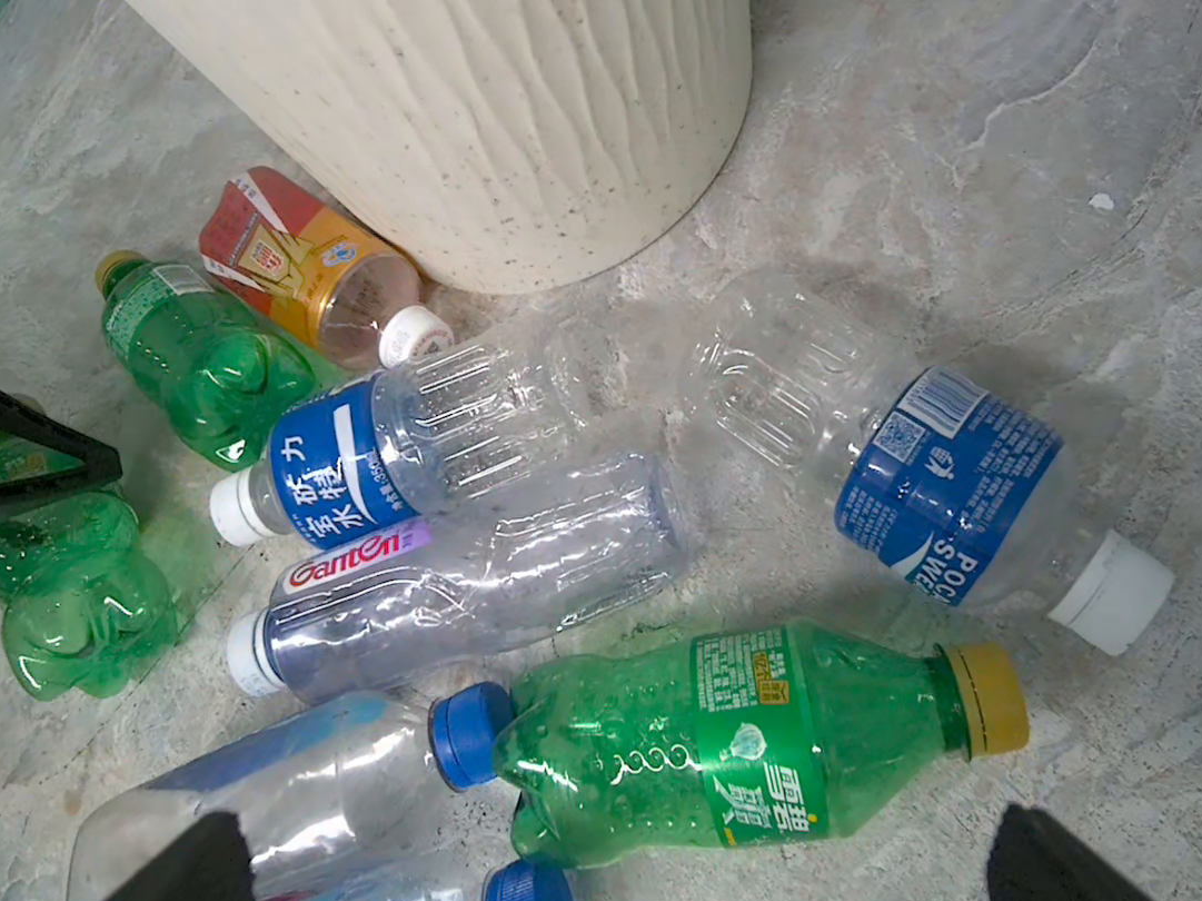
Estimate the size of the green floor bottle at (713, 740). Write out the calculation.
True size ≈ 15.8 cm
Edges: (497, 767), (1023, 703)
Apparent size = sqrt((1023 - 497)^2 + (767 - 703)^2) = 530 px
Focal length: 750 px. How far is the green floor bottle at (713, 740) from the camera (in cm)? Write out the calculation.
Depth = focal length * true size / apparent size = 750 * 15.8 / 530 = 22.4 cm
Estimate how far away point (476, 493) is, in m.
0.288
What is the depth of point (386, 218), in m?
0.323
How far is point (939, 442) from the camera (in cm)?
22.8
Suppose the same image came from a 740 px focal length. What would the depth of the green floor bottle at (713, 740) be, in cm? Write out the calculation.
Depth = focal length * true size / apparent size = 740 * 15.8 / 530 = 22.1 cm
